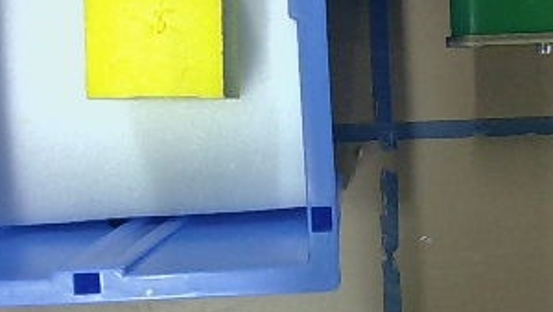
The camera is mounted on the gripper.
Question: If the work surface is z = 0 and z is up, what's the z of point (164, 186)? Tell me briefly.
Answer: Point (164, 186) is 3.5 cm above the work surface.

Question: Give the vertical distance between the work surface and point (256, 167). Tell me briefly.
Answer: Relative to the work surface, the height of point (256, 167) is 3.4 cm.

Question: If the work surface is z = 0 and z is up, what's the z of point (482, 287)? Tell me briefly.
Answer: Measured up from the work surface, point (482, 287) is at 0.0 cm.

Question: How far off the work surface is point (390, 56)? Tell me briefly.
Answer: Relative to the work surface, the height of point (390, 56) is 0.0 cm.

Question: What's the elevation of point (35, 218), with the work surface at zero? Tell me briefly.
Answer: Measured up from the work surface, point (35, 218) is at 3.7 cm.

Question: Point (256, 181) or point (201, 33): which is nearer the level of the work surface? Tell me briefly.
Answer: Of point (256, 181) and point (201, 33), point (256, 181) is lower.

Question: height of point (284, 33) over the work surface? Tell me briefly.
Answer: Point (284, 33) is 3.3 cm above the work surface.

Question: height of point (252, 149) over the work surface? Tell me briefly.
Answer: Measured up from the work surface, point (252, 149) is at 3.4 cm.

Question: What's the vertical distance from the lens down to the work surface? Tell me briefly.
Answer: The lens's height over the work surface is 47.9 cm.

